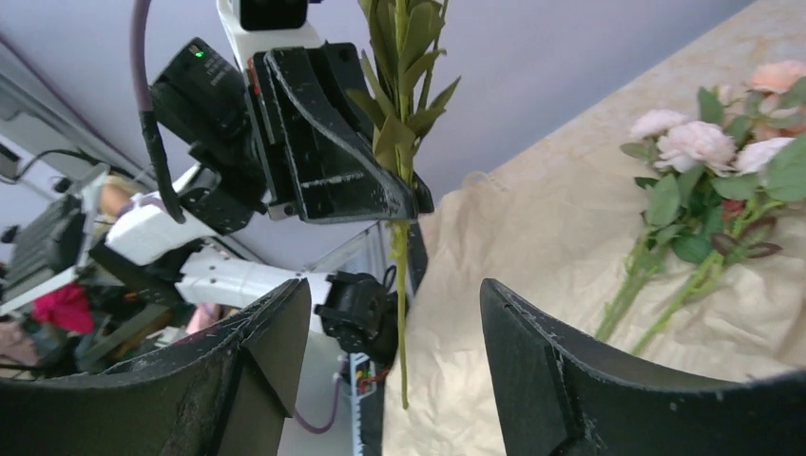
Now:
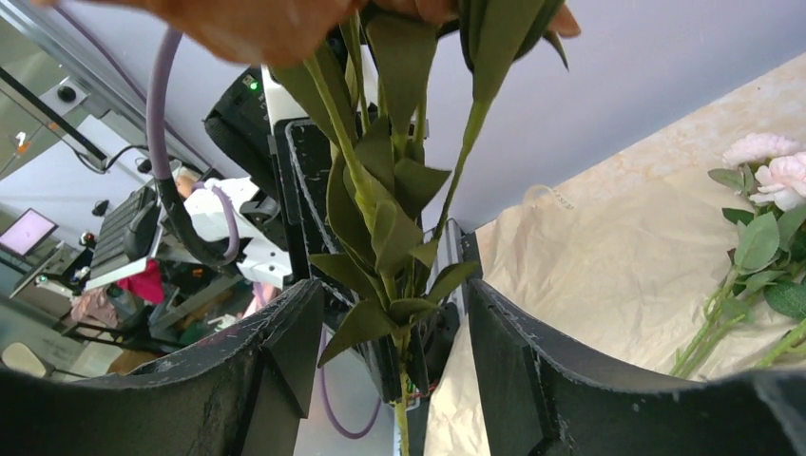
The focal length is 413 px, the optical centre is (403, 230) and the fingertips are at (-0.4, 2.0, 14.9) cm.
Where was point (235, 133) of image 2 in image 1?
[184, 97]
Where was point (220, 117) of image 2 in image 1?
[169, 82]
